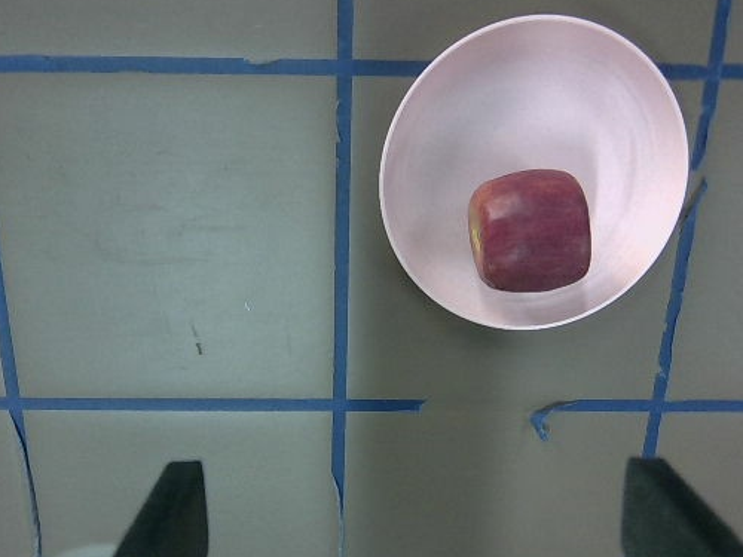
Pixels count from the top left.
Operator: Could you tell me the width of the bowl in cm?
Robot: ~19.4 centimetres.
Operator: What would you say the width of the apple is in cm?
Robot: ~7.0 centimetres.
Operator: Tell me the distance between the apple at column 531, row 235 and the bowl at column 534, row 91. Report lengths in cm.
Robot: ~10.8 centimetres.
